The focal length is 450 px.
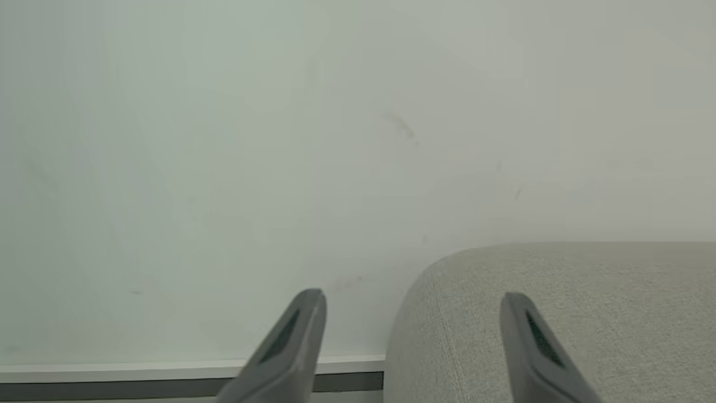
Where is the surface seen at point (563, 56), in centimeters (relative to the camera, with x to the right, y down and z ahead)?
(23.5, -16.7, 51.5)

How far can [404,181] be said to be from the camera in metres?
0.573

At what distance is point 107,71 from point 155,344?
37.1 centimetres

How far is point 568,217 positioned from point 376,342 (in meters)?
0.340

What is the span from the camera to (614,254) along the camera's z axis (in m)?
0.400

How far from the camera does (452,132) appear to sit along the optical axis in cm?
55.0

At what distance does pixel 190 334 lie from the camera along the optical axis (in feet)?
2.162

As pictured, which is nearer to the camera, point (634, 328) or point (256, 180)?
point (634, 328)

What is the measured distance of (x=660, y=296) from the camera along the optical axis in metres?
0.323

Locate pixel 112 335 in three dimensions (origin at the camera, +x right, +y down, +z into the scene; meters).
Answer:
(-0.352, 0.192, 0.656)

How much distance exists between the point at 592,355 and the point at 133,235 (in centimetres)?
55.2

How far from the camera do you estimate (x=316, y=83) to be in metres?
0.531

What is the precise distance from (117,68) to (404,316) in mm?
402

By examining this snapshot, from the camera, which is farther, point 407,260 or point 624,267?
point 407,260

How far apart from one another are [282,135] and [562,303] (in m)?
0.367

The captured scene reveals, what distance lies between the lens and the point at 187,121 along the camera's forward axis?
548 millimetres

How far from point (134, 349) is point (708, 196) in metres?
0.860

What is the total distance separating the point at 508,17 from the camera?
50.3 centimetres

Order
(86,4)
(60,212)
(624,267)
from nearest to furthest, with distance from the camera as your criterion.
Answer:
1. (624,267)
2. (86,4)
3. (60,212)

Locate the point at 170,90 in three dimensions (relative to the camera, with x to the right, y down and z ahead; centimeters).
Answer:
(-20.2, -11.7, 53.6)

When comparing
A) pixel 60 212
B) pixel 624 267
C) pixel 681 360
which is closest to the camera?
pixel 681 360

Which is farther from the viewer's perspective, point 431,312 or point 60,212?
point 60,212

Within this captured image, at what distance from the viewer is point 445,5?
1.644 feet
